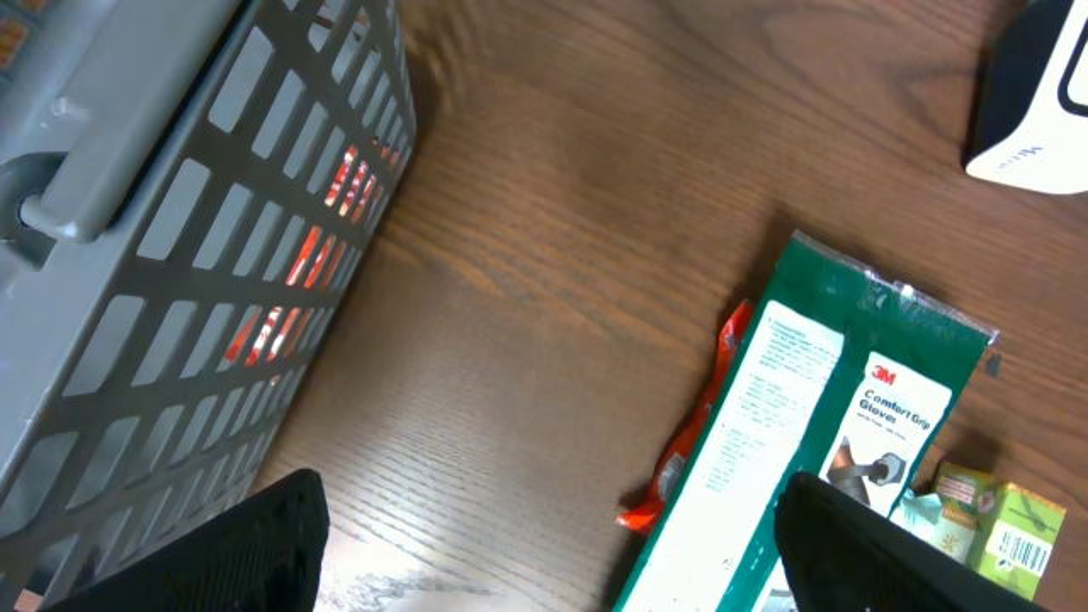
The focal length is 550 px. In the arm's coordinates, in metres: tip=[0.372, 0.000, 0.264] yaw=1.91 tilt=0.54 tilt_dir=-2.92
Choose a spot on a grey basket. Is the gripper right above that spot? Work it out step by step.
Grey basket: pixel (167, 305)
Going straight down, the gripper lands at: (516, 391)
Error right in the image ≈ -0.097 m
Error up in the image ≈ 0.036 m
Image right, in the arm's axes = (cos(yaw), sin(yaw)) = (cos(1.91), sin(1.91)) = (-0.333, 0.943)
Image up, in the arm's axes = (-sin(yaw), cos(yaw)) = (-0.943, -0.333)
Move = error right × image right + error up × image up = -0.097 × (-0.333, 0.943) + 0.036 × (-0.943, -0.333) = (-0.002, -0.103) m
Goal = tip + move = (0.372, 0.000) + (-0.002, -0.103) = (0.370, -0.103) m
Length of the move = √((-0.002)² + (-0.103)²) = 0.103 m
Lined up (within 0.02 m)? 0.103 ≥ 0.02, so no
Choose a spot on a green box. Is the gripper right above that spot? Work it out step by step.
Green box: pixel (1022, 521)
Going straight down, the gripper lands at: (516, 391)
Error right in the image ≈ 0.296 m
Error up in the image ≈ -0.069 m
Image right, in the arm's axes = (cos(yaw), sin(yaw)) = (cos(1.91), sin(1.91)) = (-0.333, 0.943)
Image up, in the arm's axes = (-sin(yaw), cos(yaw)) = (-0.943, -0.333)
Move = error right × image right + error up × image up = 0.296 × (-0.333, 0.943) + (-0.069) × (-0.943, -0.333) = (-0.034, 0.302) m
Goal = tip + move = (0.372, 0.000) + (-0.034, 0.302) = (0.338, 0.302) m
Length of the move = √((-0.034)² + 0.302²) = 0.304 m
Lined up (within 0.02 m)? 0.304 ≥ 0.02, so no
